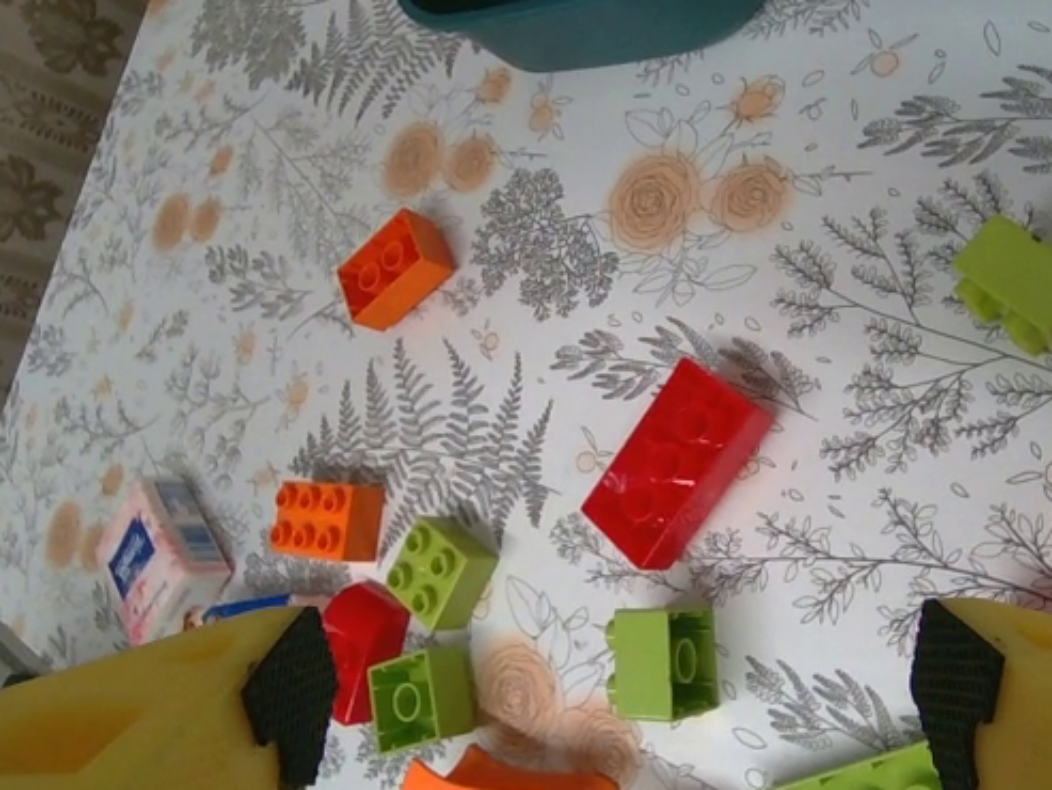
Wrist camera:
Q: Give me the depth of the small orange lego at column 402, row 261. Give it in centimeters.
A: 36.7 centimeters or so.
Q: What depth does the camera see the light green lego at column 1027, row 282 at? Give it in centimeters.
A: Looks like 21.7 centimeters.
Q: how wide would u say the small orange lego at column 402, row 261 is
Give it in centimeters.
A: About 3.7 centimeters.
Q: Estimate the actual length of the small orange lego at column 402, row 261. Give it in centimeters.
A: It measures roughly 5.5 centimeters.
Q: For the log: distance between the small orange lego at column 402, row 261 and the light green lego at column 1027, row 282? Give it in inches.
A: Close to 9.9 inches.
